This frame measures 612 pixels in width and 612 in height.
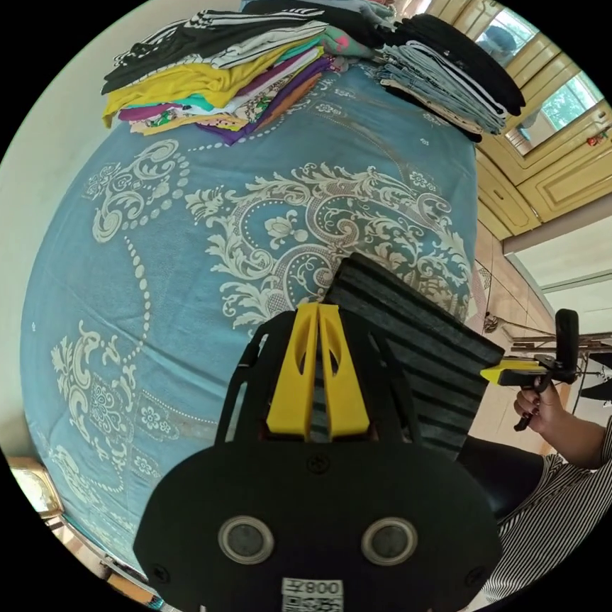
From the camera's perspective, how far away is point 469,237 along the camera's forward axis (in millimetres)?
521

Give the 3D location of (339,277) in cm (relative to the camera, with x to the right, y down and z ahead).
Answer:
(7.6, -6.5, 45.0)

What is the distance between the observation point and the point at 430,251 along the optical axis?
0.491 metres

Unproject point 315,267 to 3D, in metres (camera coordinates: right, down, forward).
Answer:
(0.022, -0.089, 0.459)

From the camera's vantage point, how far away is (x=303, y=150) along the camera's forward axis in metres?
0.471

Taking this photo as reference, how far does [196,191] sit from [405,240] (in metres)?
0.575

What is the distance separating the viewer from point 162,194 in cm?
42.5

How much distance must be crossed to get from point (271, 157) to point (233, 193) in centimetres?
15.0

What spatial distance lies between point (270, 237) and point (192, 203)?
0.239 meters

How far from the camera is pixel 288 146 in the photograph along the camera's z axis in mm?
467

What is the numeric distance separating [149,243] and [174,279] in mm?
138

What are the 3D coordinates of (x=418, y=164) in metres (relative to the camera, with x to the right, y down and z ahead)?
(0.374, -0.488, 0.513)

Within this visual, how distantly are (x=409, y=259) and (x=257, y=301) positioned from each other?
0.403 meters

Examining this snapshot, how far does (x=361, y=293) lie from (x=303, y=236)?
193mm

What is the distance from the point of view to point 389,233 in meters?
0.482

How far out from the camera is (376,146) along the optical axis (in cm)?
49.8

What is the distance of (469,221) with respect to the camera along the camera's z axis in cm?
52.8

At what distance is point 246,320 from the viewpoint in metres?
0.439
